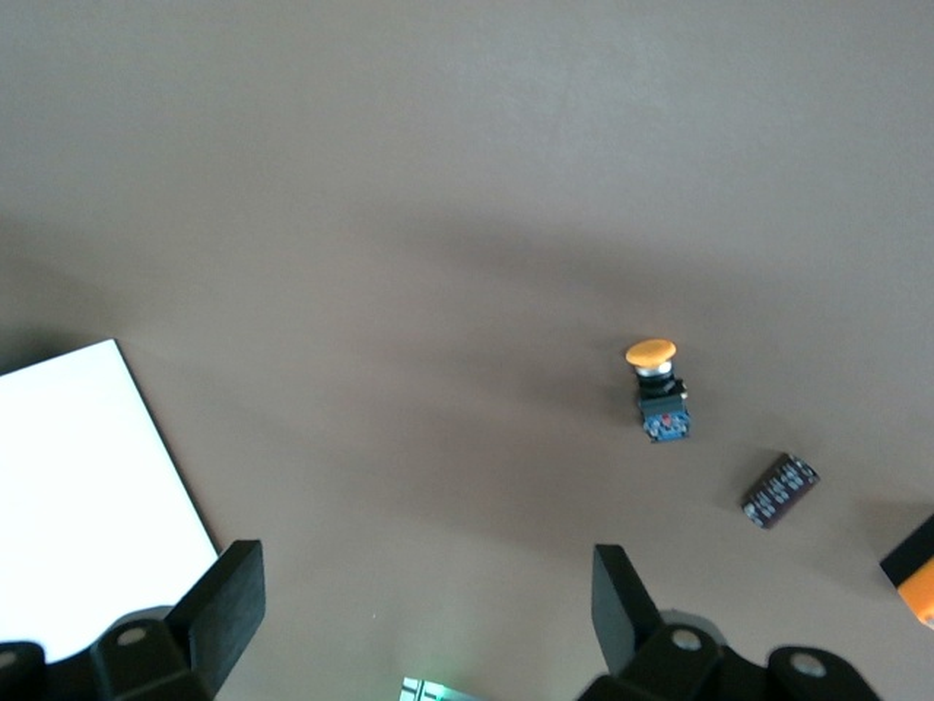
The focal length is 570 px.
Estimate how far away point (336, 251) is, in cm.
49.6
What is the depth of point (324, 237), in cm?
49.4
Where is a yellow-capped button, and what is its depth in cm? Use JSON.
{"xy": [650, 354], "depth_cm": 44.6}
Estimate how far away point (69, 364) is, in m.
0.52
